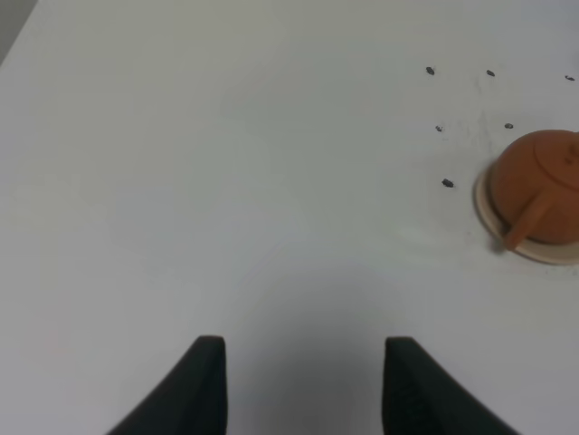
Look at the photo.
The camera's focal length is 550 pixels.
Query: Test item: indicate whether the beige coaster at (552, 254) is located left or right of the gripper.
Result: right
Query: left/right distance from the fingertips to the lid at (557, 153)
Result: Should be 179 millimeters to the right.
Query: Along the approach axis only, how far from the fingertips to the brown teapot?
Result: That'd be 260 millimeters.
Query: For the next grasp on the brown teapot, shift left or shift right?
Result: right
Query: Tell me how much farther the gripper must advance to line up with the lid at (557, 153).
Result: 264 millimeters along the approach axis.
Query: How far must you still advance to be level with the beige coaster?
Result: It's 258 millimeters.
